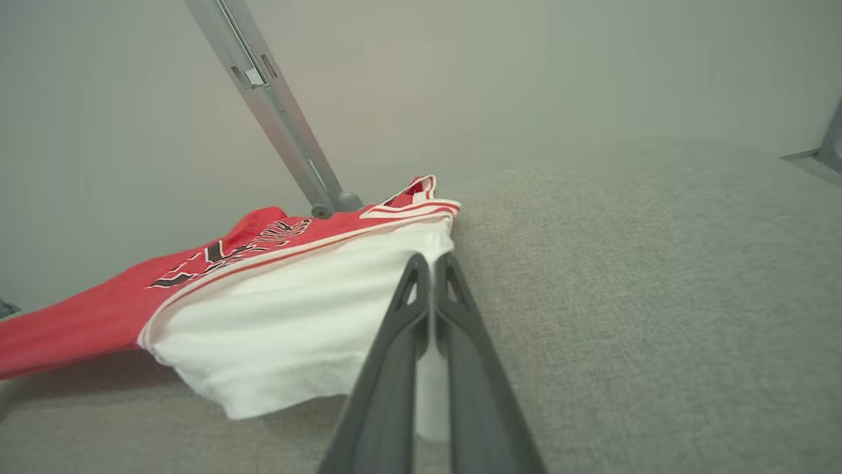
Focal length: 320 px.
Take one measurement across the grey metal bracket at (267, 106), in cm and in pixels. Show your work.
True size ≈ 7.1 cm
Edge pixels: (254, 114), (292, 92)
Size in pixels = √((292 - 254)² + (114 - 92)²) = 44 px
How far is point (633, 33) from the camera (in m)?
0.46
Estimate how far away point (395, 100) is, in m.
0.51
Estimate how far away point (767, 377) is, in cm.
12.3
